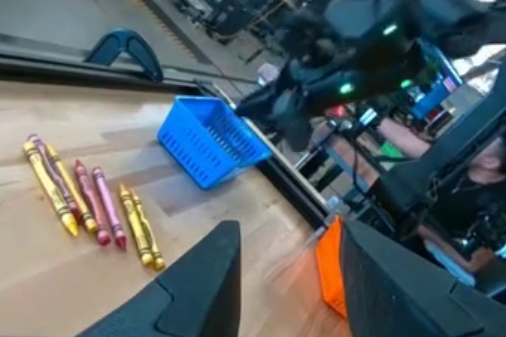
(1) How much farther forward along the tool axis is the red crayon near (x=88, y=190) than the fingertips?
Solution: 26.7 cm.
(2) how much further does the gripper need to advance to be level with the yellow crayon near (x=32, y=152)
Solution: 26.0 cm.
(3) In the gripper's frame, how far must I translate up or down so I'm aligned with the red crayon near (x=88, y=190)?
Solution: Down: 10.1 cm.
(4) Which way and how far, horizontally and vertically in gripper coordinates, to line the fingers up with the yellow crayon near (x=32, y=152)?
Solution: Left: 18.4 cm, then down: 6.6 cm.
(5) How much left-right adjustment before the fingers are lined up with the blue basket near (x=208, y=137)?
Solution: Left: 6.2 cm.
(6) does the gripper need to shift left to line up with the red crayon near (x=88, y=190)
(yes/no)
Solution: Yes.
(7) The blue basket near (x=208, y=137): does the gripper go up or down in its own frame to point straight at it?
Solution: Down.
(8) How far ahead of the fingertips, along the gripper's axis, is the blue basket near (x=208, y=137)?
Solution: 42.7 cm.
